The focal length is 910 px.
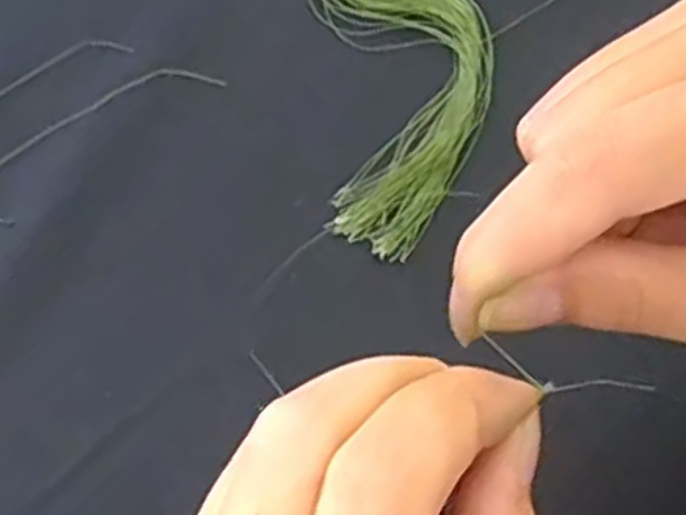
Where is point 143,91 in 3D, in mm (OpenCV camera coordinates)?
(-62, -54, 315)

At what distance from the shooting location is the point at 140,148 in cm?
30.6

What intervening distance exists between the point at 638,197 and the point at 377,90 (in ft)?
0.581

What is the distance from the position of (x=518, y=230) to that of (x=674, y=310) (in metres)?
0.033

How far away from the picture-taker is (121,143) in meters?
0.307

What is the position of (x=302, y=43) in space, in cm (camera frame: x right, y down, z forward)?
(-1.2, -7.3, 31.7)

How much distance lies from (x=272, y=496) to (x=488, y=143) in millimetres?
199

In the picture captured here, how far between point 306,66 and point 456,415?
207 mm

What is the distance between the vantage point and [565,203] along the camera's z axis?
0.141 meters

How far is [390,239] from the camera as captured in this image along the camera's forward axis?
0.917 ft

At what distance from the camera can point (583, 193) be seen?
14.0 cm

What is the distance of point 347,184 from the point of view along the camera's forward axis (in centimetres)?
29.2

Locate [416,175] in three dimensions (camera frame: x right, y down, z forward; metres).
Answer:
(0.025, -0.026, 0.286)

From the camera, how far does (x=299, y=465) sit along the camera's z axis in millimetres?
122

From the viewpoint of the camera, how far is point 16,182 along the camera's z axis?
1.000 feet

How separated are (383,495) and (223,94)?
217 millimetres

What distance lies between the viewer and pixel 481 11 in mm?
315

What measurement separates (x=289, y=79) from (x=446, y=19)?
57 mm
